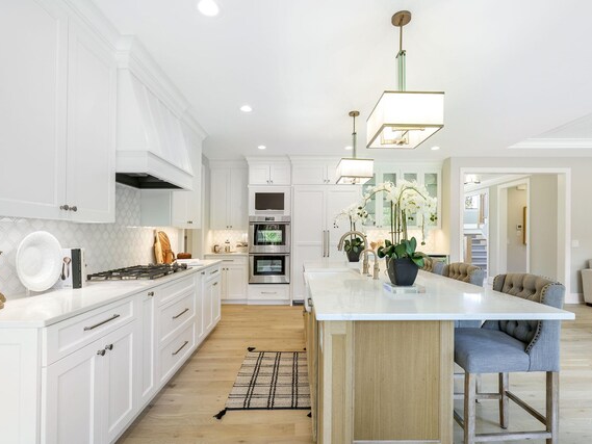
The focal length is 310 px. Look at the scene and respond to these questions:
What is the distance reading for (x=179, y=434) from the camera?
204 centimetres

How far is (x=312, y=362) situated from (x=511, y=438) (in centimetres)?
116

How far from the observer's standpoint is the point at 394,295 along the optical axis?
1.73 metres

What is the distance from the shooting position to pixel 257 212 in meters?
5.52

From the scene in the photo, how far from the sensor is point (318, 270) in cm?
281

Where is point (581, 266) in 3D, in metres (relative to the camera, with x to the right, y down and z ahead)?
(5.01, 0.79, 5.31)

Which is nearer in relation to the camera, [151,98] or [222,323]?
[151,98]

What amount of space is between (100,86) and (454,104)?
3197mm

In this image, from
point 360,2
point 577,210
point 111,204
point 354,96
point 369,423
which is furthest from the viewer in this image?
point 577,210

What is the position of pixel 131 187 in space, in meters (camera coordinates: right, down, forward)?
(-1.59, -0.33, 3.10)

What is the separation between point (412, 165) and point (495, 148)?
1.36 metres

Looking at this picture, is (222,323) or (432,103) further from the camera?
(222,323)

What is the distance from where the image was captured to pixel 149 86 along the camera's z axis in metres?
2.66

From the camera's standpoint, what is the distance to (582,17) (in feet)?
6.20

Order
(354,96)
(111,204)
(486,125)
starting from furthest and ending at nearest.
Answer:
(486,125)
(354,96)
(111,204)

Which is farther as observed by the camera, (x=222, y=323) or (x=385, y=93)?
(x=222, y=323)

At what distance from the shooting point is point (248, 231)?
556 centimetres

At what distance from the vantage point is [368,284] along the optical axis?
6.95ft

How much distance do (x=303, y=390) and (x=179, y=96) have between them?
294cm

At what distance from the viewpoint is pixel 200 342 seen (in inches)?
135

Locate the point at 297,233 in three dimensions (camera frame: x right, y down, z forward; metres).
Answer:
(0.03, 0.20, 5.47)

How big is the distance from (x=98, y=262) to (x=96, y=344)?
3.94 ft

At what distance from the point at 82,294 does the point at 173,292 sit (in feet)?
2.79
